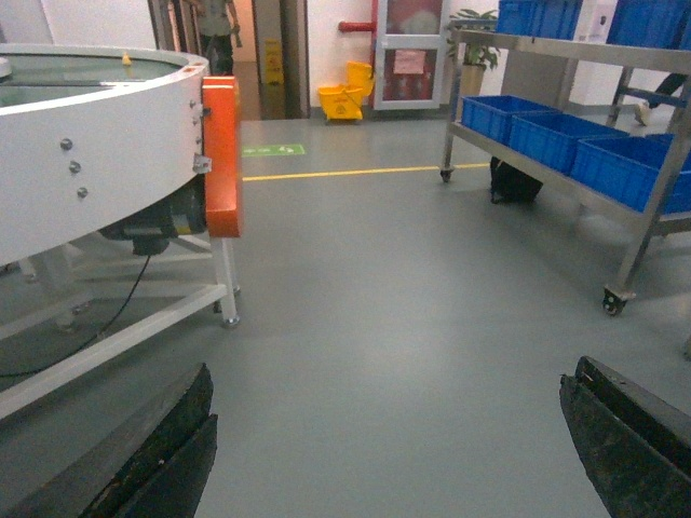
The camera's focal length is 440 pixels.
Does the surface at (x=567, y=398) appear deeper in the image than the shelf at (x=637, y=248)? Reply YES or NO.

NO

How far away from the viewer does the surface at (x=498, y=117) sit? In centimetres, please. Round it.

About 227 centimetres

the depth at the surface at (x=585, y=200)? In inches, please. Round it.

About 68 inches

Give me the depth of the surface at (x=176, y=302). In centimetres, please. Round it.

About 138 centimetres

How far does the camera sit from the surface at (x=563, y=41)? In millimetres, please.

About 1764 millimetres

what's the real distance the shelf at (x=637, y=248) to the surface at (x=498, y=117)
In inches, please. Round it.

About 42 inches

